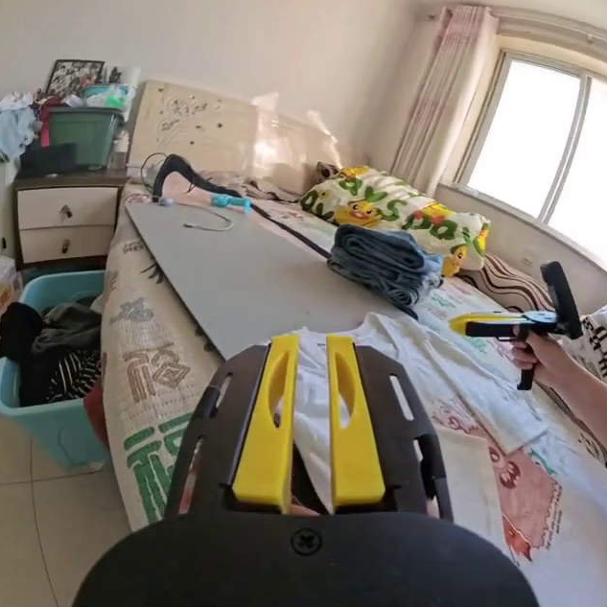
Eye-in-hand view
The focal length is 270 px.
how about the point at (201, 145), is it farther than 1 m from the camera
yes
For this image, determine the depth of the point at (470, 152). Tell me briefly.
Its depth is about 2.27 m.
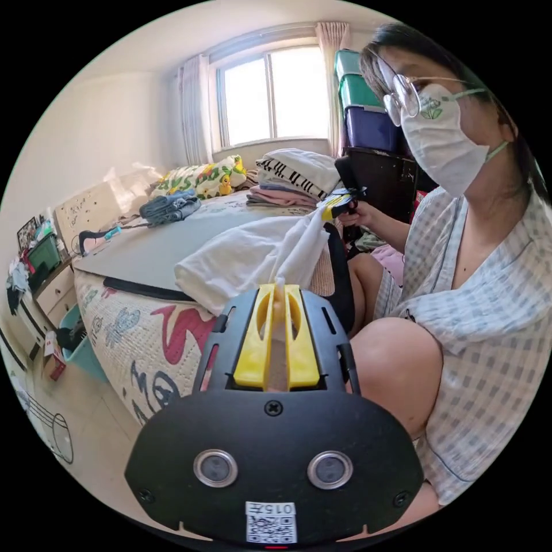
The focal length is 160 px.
how about the point at (220, 194), is it farther than 0.85 m from the camera
yes
For this image, determine the depth of the point at (171, 342). Tell me briefly.
Its depth is about 0.20 m.
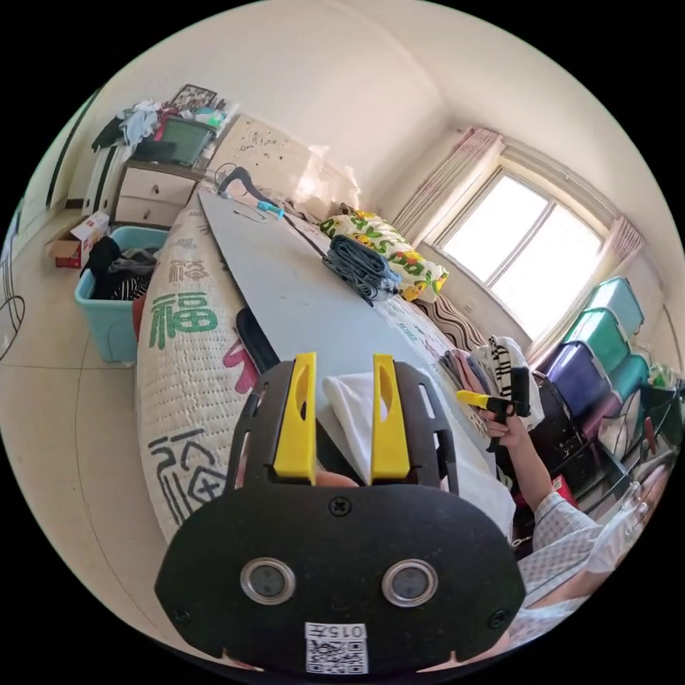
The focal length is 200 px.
how about the point at (494, 331), is it farther than 0.94 m from the camera
yes
For this image, determine the depth of the point at (463, 386). Tell me briefly.
Its depth is about 0.82 m.
